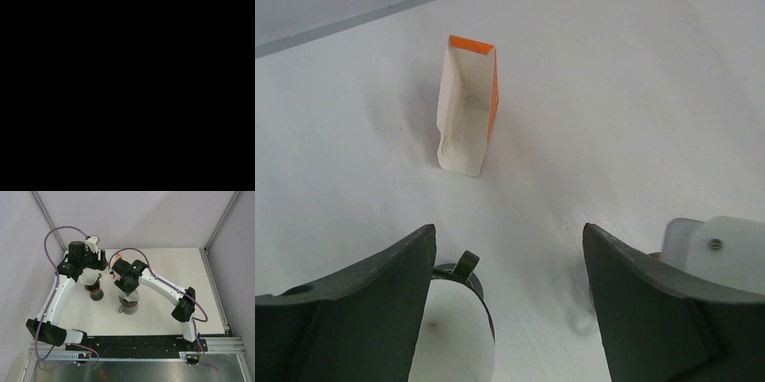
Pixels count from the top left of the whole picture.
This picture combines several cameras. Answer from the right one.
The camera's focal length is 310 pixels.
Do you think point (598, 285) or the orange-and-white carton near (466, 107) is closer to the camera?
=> Point (598, 285)
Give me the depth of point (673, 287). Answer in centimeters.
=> Around 7.3 cm
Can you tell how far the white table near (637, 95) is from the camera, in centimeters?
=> Around 49.8 cm
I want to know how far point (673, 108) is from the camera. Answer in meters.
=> Around 0.501 m
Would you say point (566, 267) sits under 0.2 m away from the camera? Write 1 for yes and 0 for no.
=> 0
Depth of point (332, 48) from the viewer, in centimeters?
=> Around 46.4 cm
